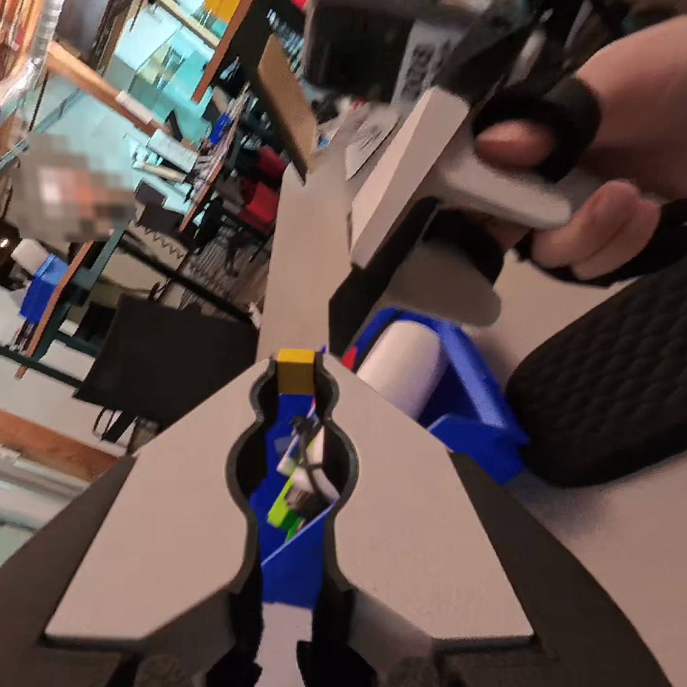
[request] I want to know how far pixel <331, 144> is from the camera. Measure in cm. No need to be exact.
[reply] 153 cm
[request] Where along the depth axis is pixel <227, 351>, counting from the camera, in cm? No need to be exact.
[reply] 131 cm
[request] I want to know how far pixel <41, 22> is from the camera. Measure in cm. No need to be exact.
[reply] 521 cm
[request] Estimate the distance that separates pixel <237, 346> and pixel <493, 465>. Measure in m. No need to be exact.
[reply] 1.06 m
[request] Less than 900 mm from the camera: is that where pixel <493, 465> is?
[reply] yes
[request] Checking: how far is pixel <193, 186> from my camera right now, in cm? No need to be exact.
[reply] 462 cm
